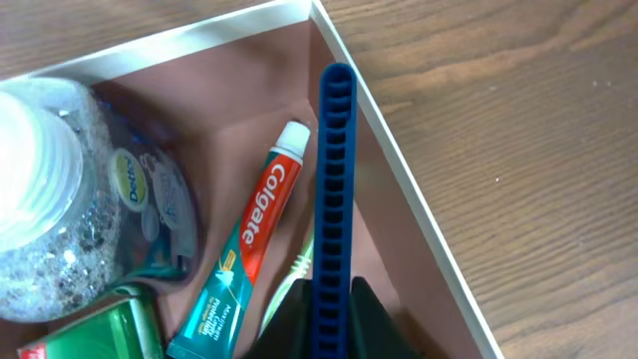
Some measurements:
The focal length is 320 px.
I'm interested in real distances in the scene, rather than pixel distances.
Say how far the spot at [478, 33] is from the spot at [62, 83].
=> 26.0 centimetres.
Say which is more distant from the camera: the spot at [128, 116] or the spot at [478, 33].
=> The spot at [478, 33].
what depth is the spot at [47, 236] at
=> 8.9 centimetres.
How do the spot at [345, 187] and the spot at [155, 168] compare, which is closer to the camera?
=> The spot at [345, 187].
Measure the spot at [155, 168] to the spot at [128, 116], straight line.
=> 3.7 centimetres.
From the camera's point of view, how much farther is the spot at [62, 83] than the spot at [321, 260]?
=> 2.9 centimetres.
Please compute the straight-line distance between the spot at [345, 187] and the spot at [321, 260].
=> 1.9 centimetres.
